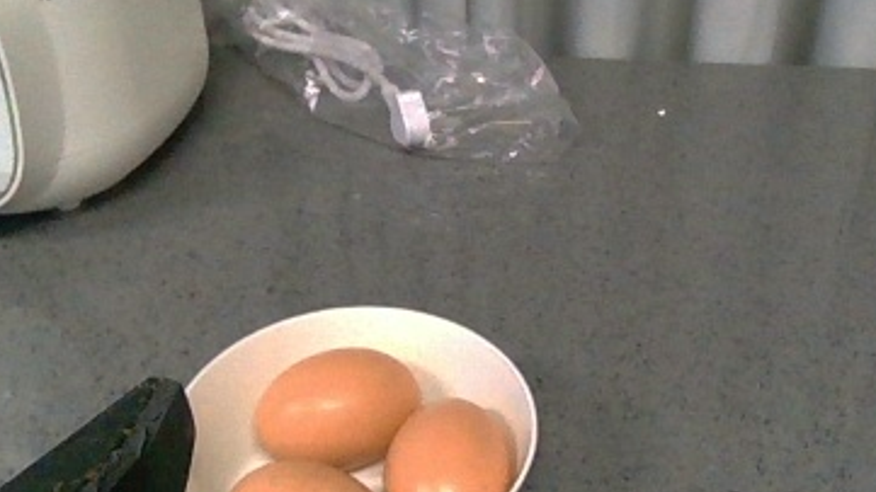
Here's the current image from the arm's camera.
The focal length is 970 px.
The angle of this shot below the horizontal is 33 deg.
